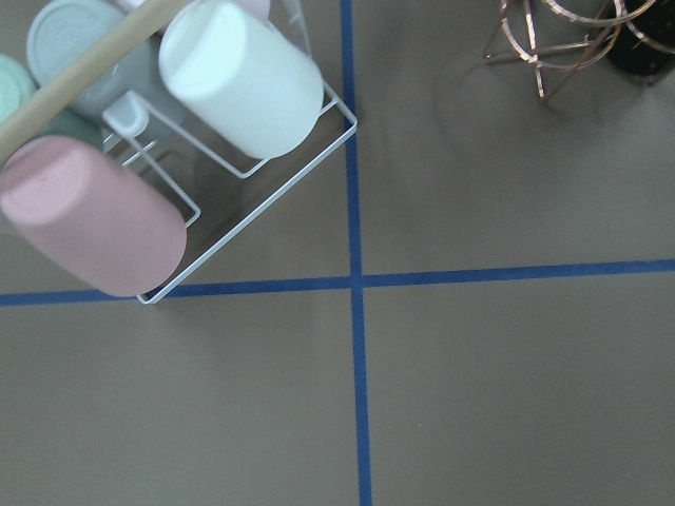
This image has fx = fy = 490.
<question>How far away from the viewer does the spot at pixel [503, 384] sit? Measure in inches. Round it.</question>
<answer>15</answer>
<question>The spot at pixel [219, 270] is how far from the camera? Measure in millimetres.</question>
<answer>407</answer>
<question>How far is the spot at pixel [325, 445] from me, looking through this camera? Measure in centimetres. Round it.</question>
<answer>39</answer>
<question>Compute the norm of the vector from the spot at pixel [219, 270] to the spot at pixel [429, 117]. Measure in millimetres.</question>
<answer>216</answer>
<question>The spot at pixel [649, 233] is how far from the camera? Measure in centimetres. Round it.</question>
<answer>39</answer>
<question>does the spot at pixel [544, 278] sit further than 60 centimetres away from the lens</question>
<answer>no</answer>
